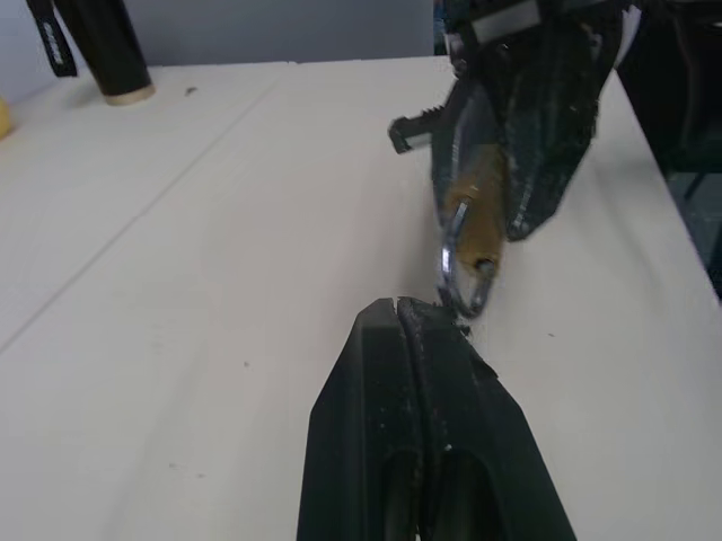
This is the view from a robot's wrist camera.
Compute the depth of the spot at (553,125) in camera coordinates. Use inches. around 4 in
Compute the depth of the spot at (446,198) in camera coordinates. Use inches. around 4 in
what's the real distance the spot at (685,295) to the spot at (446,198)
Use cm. around 18 cm
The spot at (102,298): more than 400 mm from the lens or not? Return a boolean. false
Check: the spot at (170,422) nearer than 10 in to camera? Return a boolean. true
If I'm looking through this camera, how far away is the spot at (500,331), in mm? around 213 mm
